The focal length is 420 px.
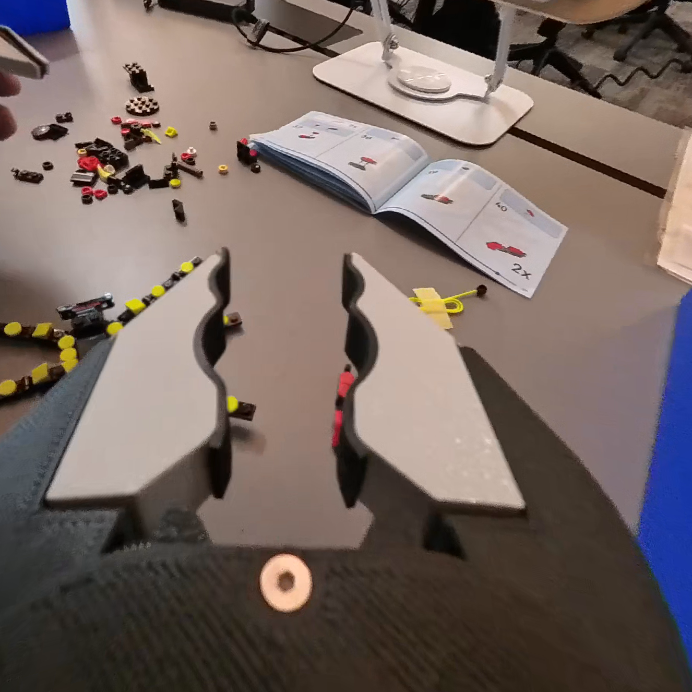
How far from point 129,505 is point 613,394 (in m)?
0.283

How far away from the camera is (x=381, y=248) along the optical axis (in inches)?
12.23

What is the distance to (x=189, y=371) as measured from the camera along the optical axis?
82mm

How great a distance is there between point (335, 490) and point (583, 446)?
13.7 cm

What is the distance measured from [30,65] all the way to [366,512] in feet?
0.810

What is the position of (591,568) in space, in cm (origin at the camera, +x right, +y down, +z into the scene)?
(3.1, 2.8, 6.4)

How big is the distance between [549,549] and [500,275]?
273 mm

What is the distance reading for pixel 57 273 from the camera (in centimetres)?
24.2

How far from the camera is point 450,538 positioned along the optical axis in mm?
69

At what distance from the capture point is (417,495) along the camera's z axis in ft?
0.230

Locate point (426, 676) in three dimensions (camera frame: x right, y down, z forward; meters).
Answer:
(0.007, 0.033, 0.049)

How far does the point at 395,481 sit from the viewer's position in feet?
0.237

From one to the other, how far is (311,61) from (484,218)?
32.4cm

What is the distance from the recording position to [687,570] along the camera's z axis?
0.185m

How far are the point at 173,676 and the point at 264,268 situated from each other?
25.2cm

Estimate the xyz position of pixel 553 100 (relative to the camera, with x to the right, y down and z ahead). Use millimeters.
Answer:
(244, -299, 508)

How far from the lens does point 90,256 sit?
0.833 ft

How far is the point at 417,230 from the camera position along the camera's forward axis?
329 mm
